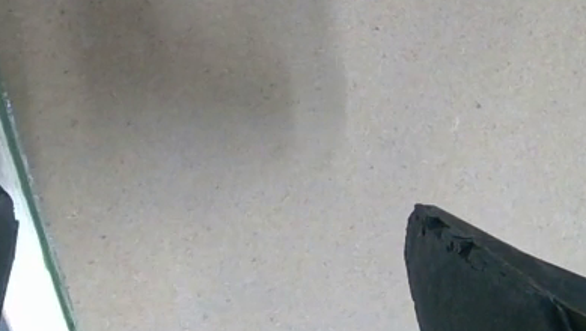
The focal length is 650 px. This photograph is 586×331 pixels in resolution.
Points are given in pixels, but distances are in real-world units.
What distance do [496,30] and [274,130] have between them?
0.226 feet

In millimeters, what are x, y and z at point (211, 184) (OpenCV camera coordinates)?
(-23, 5, 180)

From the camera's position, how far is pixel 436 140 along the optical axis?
0.659 ft

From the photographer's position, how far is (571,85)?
20.8 cm

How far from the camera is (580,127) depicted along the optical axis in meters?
0.220

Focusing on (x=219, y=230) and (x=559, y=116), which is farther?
(x=559, y=116)

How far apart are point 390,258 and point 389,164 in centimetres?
3.7

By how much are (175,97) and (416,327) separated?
13.1 cm

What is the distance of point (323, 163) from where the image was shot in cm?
19.0

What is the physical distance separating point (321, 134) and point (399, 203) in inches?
1.58

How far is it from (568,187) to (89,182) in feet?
0.528

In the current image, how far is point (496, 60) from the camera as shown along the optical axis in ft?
0.634

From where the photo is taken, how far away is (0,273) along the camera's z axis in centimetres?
13.3

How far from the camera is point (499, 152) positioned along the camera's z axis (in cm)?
21.2

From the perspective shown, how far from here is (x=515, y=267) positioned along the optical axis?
106 millimetres

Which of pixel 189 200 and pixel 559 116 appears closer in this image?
pixel 189 200

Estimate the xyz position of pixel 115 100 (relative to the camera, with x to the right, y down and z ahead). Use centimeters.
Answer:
(-4.4, -1.6, 15.8)

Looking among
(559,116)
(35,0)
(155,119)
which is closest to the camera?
(35,0)

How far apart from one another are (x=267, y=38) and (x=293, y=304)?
9.1 centimetres

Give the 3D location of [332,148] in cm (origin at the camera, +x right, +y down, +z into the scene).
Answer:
(1.1, -0.5, 18.8)

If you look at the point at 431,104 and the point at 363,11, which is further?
the point at 431,104

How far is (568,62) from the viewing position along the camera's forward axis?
20.4 centimetres

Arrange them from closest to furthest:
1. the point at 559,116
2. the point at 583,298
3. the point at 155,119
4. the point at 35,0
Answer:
the point at 583,298, the point at 35,0, the point at 155,119, the point at 559,116
